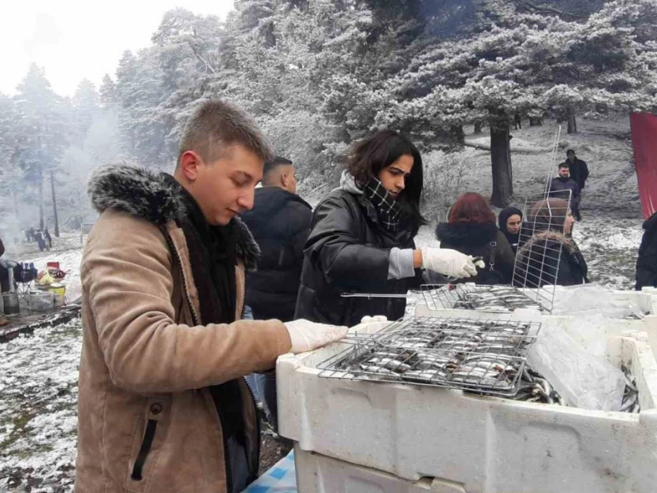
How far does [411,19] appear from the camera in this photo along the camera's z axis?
1066 cm

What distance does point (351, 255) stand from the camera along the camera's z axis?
220 centimetres

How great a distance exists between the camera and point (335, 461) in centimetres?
131

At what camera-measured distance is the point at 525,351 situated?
4.60 ft

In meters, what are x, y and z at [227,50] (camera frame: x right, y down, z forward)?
(-4.03, -7.83, 20.62)

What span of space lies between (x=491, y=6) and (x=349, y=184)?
9863mm

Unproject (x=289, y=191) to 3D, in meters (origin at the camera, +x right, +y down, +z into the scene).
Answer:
(-0.30, -0.43, 4.03)

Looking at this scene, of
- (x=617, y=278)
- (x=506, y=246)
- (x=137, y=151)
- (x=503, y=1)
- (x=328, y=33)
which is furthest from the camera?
(x=137, y=151)

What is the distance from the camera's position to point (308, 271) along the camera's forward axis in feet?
8.64

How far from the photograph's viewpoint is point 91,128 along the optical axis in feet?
86.1

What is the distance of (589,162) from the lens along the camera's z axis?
509 inches

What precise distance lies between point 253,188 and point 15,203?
2378cm

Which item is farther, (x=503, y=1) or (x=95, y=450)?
(x=503, y=1)

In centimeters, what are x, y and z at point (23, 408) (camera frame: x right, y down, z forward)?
(-313, 167, 535)

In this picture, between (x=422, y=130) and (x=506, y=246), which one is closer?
(x=506, y=246)

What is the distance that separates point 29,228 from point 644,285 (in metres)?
22.4

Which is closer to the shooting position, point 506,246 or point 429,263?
point 429,263

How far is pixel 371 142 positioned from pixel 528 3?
35.1ft

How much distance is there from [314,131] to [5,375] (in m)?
8.84

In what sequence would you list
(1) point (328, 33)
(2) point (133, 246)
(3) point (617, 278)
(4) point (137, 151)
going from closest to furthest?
(2) point (133, 246) < (3) point (617, 278) < (1) point (328, 33) < (4) point (137, 151)

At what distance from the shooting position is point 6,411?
530 centimetres

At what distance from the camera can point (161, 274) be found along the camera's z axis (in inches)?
49.1

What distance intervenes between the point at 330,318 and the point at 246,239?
961 millimetres
